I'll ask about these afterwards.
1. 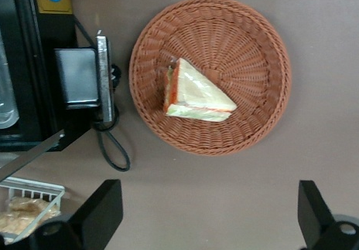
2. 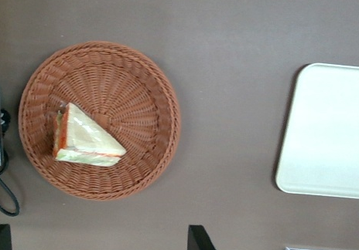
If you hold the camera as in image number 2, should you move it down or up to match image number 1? Down.
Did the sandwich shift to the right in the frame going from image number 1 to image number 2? No.
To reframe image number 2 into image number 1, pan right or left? Left.
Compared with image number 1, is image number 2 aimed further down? No.
